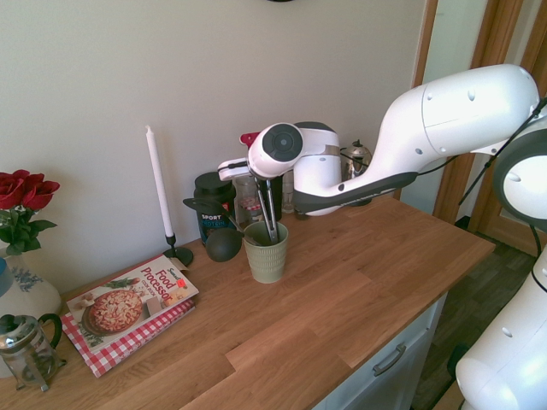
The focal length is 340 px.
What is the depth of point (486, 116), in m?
0.407
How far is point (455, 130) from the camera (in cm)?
43.5
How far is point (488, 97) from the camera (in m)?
0.401
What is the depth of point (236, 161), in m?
0.755
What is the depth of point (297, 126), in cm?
65.4
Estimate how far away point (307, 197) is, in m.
0.647
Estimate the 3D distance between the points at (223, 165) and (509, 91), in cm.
53.3
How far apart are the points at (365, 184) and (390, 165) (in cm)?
5.7
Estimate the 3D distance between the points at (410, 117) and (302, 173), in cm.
23.8
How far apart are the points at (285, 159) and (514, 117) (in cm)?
33.2
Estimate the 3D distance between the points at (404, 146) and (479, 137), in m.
0.093
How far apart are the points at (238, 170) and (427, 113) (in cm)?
41.8
